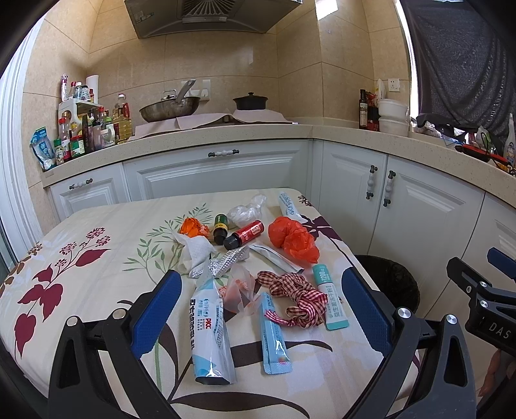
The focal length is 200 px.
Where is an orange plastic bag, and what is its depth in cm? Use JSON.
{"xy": [287, 233], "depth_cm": 27.1}
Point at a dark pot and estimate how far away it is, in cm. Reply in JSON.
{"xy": [251, 102], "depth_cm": 89.9}
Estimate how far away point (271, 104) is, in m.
1.209
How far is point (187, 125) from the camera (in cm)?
66.4
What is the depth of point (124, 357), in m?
0.041
